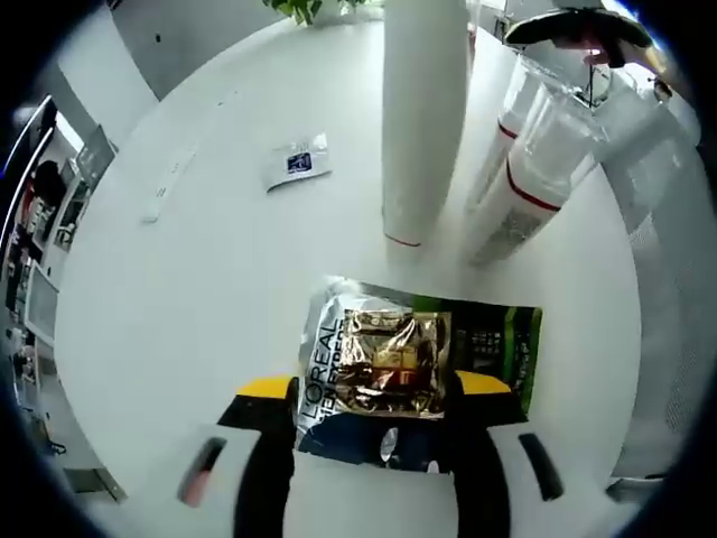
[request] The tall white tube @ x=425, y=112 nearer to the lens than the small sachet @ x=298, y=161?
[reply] Yes
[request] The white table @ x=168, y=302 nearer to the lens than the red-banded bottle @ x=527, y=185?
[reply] No
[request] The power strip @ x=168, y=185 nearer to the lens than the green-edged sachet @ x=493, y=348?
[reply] No
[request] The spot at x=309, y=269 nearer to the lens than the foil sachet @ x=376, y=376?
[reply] No
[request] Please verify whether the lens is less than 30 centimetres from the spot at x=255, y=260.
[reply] Yes
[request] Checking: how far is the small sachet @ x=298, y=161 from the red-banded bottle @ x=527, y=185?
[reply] 186 millimetres
